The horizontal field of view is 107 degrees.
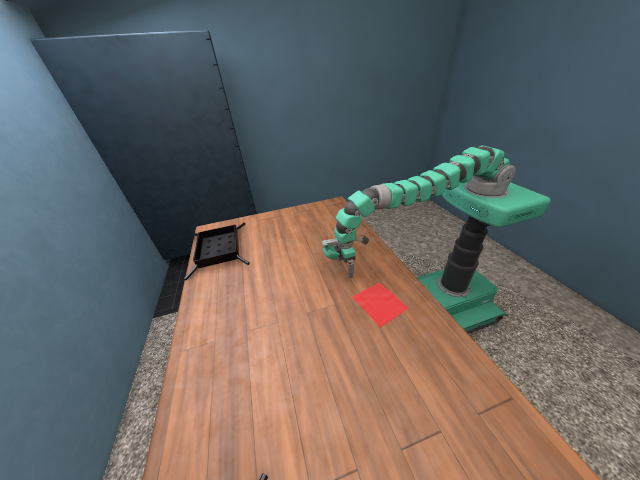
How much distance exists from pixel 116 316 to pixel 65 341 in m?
0.367

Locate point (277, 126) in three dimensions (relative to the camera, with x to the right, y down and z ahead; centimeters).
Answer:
(-38.0, -101.5, 212.8)

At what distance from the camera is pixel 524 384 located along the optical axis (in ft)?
4.251

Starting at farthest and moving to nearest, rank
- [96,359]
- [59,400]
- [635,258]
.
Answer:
[635,258], [96,359], [59,400]

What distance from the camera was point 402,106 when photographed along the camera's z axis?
2.366 m

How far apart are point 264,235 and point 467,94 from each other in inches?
90.76

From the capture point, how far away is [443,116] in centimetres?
251.6

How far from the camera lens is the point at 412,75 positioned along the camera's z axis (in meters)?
2.232

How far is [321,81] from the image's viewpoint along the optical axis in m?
2.037

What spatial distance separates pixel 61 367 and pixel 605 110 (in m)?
3.113

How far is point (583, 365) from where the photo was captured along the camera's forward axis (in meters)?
1.351

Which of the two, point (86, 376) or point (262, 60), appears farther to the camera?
point (262, 60)

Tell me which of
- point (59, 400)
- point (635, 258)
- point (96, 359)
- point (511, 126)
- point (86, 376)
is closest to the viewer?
point (59, 400)

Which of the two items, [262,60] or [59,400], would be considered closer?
[59,400]

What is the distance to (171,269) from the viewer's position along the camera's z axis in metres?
2.263

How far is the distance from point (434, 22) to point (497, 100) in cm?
87.0

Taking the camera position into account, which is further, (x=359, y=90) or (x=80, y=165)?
(x=359, y=90)

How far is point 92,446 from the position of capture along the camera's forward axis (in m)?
1.089

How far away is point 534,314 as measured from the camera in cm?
163.0

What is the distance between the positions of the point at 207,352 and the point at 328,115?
213.2 centimetres

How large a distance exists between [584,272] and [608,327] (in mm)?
363

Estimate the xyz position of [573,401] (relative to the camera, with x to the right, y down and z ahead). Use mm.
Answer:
(1299, 828, 1219)

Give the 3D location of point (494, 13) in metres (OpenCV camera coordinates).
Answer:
(1.344, -1.744, 1.832)
